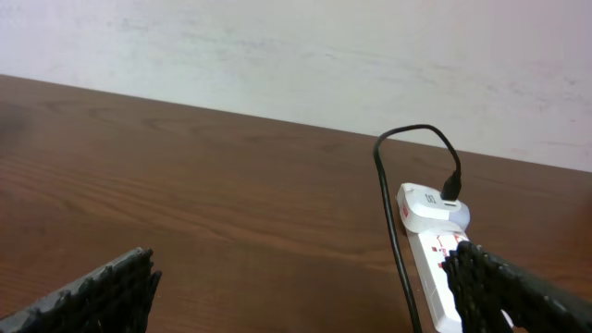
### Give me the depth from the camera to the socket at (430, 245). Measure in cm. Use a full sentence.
From the lens, the socket at (430, 245) is about 31.9 cm away.

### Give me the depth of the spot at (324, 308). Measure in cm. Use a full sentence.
From the lens, the spot at (324, 308) is about 26.8 cm away.

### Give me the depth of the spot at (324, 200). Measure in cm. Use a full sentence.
From the lens, the spot at (324, 200) is about 40.6 cm away.

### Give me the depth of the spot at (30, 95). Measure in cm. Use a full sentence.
From the lens, the spot at (30, 95) is about 59.7 cm away.

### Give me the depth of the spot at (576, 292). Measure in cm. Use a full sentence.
From the lens, the spot at (576, 292) is about 31.7 cm away.

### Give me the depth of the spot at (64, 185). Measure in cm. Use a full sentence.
From the lens, the spot at (64, 185) is about 37.3 cm away.

